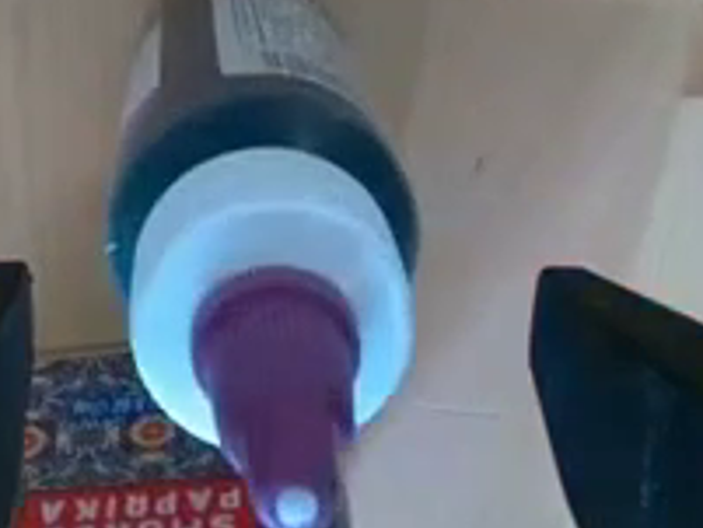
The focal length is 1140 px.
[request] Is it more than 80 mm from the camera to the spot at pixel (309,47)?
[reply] yes
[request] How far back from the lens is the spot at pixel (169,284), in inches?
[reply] 4.1 in
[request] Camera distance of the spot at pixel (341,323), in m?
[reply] 0.102 m
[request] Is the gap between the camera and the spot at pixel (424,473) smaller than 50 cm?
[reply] yes
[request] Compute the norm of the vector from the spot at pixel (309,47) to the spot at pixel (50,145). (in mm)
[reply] 72 mm
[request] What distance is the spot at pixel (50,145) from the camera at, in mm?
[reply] 196 mm
